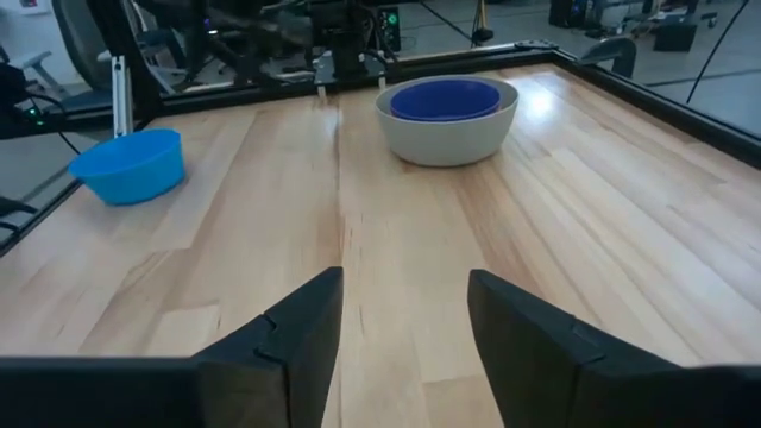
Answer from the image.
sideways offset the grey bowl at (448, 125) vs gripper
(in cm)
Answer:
6 cm right.
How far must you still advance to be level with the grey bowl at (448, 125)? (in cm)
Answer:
Around 30 cm.
